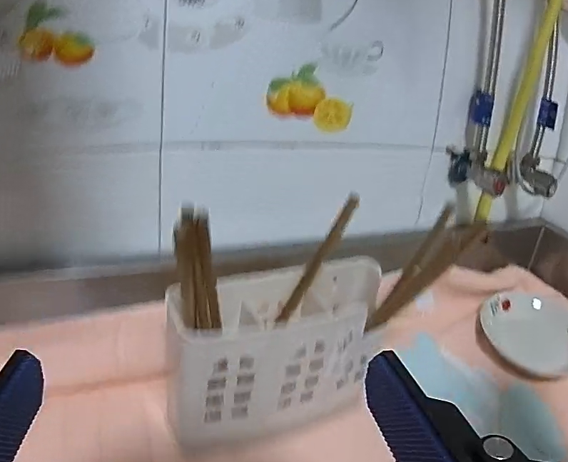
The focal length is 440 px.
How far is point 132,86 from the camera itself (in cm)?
34.7

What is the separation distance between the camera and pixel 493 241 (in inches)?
24.26

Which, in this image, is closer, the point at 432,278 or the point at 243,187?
the point at 432,278

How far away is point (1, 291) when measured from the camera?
342 mm

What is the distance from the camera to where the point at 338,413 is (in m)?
0.407

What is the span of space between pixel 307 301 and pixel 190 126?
0.625ft

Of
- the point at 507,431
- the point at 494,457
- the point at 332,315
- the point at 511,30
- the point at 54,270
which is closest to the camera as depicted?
the point at 494,457

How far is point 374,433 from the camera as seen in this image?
0.392 metres

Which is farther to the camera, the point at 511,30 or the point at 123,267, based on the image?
the point at 511,30

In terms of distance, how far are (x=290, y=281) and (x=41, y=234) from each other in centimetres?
23.4

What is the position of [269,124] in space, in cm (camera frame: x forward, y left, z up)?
(41.8, 1.2, 10.3)

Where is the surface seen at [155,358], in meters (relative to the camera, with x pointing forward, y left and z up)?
(0.403, 0.123, -0.125)

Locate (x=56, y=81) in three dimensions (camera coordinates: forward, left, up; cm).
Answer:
(31.6, 18.5, 12.8)

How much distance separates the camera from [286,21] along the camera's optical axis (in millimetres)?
380

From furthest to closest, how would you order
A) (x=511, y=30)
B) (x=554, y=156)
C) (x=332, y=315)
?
(x=554, y=156) → (x=511, y=30) → (x=332, y=315)

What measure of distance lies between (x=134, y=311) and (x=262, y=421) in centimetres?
16.0

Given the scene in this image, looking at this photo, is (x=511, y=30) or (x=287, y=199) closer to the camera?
(x=287, y=199)

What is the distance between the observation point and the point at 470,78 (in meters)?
0.503

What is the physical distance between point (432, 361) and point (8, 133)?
20.33 inches

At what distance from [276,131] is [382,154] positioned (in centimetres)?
13.8

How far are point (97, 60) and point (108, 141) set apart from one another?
73 millimetres

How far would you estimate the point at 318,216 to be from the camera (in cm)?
49.0

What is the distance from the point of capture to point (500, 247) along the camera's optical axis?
63.2 centimetres
